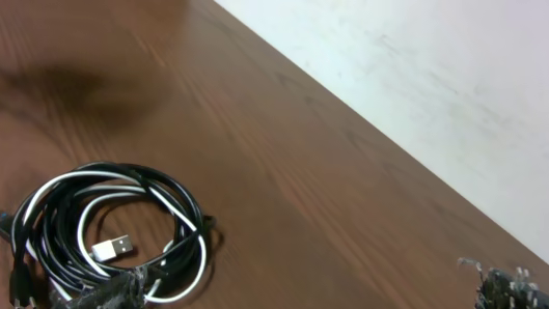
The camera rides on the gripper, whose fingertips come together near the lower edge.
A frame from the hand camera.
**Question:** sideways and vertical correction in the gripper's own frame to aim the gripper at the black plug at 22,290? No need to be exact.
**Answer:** left 177 millimeters and down 76 millimeters

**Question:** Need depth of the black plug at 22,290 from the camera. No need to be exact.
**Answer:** around 208 millimeters

